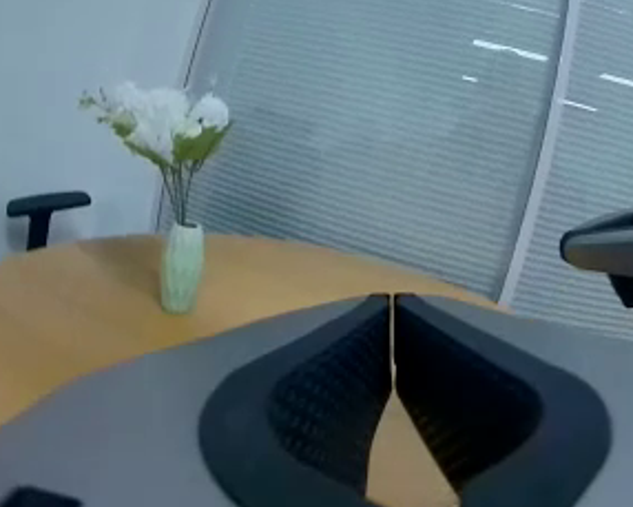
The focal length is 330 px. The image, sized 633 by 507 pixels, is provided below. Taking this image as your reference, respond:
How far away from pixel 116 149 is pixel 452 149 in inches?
43.51

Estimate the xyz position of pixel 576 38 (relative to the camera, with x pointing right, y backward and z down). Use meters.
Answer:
(0.647, -0.549, -0.498)

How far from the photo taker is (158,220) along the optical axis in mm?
1165

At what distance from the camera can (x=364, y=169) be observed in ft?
2.817

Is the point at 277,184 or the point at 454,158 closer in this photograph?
the point at 454,158

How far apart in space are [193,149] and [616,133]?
3.041ft

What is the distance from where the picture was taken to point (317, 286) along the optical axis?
670 mm

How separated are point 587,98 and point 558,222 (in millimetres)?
332

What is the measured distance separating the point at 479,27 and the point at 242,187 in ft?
2.670

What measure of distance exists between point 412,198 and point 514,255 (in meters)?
0.303

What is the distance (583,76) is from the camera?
0.577 metres

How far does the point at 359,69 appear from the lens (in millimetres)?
783

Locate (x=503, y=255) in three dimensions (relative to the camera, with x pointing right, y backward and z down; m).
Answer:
(0.473, -0.795, 0.029)

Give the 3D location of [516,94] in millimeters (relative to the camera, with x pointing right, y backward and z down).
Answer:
(495, -661, -373)

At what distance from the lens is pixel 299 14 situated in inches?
31.17

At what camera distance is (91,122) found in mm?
965

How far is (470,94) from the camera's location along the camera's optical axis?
703 millimetres

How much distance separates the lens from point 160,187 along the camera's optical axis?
1126 millimetres

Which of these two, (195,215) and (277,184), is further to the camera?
(195,215)

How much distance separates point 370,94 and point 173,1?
2.503ft
